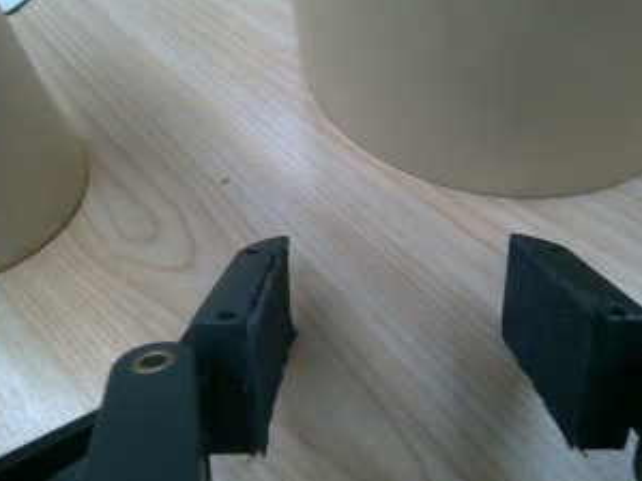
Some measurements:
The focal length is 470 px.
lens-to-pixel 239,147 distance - 14.0 cm.
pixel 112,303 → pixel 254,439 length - 6.3 cm.
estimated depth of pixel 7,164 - 10.8 cm.
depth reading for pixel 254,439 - 6.9 cm.
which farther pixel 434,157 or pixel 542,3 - Pixel 434,157.
